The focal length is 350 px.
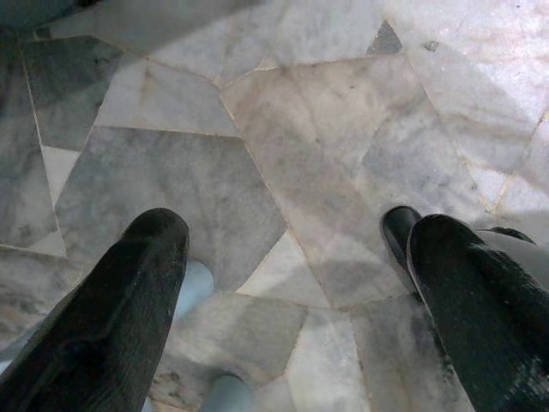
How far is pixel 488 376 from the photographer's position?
2.64 inches

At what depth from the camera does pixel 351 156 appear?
618 millimetres

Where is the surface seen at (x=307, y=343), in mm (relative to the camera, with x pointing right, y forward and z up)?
(62, 692, -272)

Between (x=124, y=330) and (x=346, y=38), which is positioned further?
(x=346, y=38)

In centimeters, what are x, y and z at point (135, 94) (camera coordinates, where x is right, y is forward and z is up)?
(-28.1, 70.2, 22.3)

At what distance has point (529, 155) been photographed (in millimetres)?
559

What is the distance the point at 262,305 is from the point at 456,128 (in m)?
0.477

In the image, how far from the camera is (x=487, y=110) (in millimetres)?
563

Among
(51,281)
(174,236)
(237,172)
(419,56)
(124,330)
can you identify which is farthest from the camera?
(51,281)

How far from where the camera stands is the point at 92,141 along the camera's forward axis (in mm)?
746

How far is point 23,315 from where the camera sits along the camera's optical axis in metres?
0.887

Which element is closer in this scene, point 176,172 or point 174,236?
point 174,236

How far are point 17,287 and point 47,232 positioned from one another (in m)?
0.188

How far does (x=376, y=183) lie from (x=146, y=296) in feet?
1.915

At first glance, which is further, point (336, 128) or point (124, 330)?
point (336, 128)

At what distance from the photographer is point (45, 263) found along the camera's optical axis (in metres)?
0.840

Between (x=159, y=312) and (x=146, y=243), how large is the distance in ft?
0.053

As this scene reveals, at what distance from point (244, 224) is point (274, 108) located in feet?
0.739

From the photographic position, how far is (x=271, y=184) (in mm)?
658

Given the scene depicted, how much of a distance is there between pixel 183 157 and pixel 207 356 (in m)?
0.427

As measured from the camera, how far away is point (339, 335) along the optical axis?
0.673 m

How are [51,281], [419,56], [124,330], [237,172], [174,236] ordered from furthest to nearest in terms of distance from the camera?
[51,281] → [237,172] → [419,56] → [174,236] → [124,330]

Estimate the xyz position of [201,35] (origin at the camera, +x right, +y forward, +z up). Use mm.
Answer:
(-139, 650, 317)
